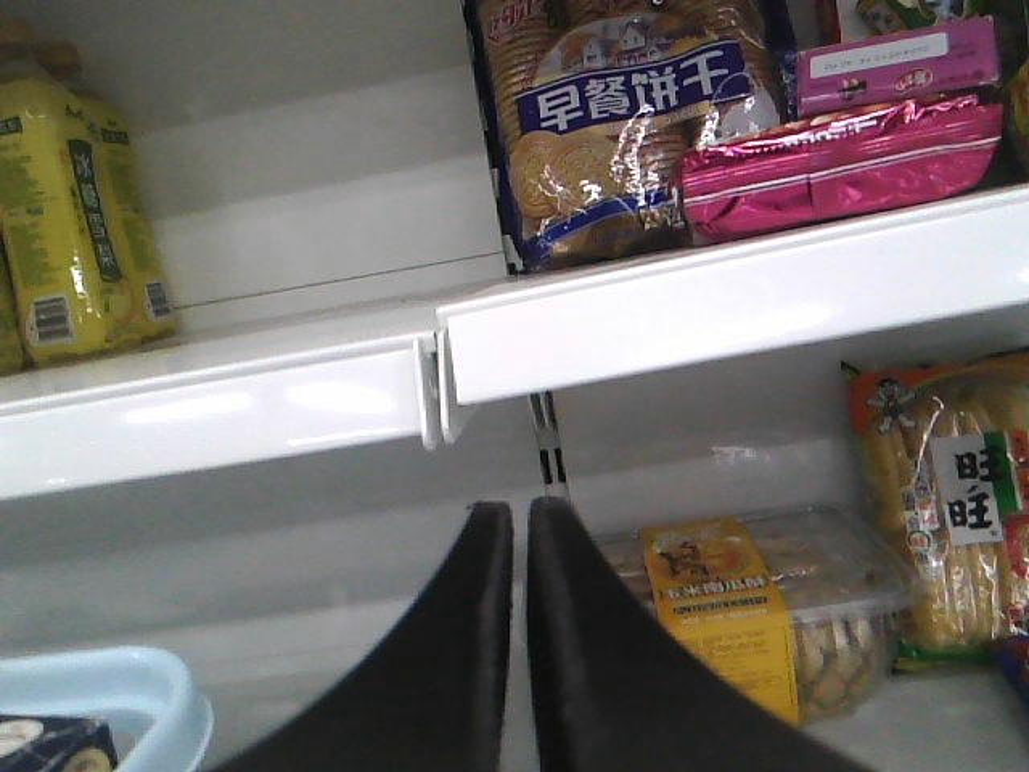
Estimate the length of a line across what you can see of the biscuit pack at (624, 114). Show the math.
Real size ~ 18.7 cm
Opposite edges: (487, 139), (780, 88)
Size in the image = sqrt((780 - 487)**2 + (139 - 88)**2) = 297 px
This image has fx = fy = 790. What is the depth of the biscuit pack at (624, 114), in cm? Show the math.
Depth = focal length * real size / size in the image = 790 * 18.7 / 297 = 49.7 cm
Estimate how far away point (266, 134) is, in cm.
60.5
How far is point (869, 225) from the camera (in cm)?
24.0
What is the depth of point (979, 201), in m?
0.24
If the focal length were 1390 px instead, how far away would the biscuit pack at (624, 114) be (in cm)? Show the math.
Depth = focal length * real size / size in the image = 1390 * 18.7 / 297 = 87.5 cm
